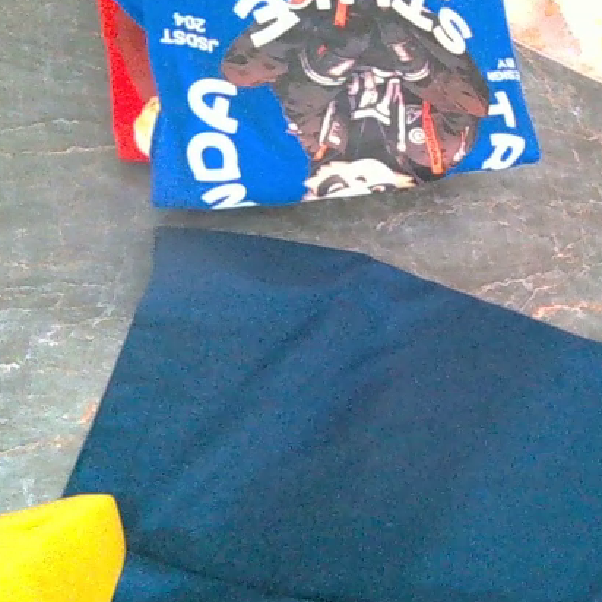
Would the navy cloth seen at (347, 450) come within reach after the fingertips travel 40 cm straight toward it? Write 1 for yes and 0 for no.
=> 1
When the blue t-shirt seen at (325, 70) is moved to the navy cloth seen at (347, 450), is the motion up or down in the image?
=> down
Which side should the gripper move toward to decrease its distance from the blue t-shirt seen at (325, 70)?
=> left
